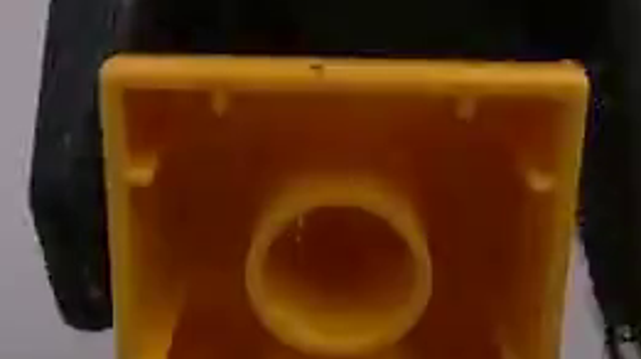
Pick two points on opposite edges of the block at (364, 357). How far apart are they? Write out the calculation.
Real size ≈ 3.2 cm
Edge pixels: (116, 357), (556, 357)
Size in the image = 556 − 116 = 440 px
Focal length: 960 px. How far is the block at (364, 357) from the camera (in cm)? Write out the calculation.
Distance = focal length × real size ÷ size in the image = 960 × 3.2 ÷ 440 = 7.0 cm
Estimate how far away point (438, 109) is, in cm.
6.4
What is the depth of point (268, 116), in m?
0.06
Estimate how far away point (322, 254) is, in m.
0.07
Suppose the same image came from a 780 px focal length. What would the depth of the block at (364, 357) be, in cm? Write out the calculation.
Distance = focal length × real size ÷ size in the image = 780 × 3.2 ÷ 440 = 5.7 cm
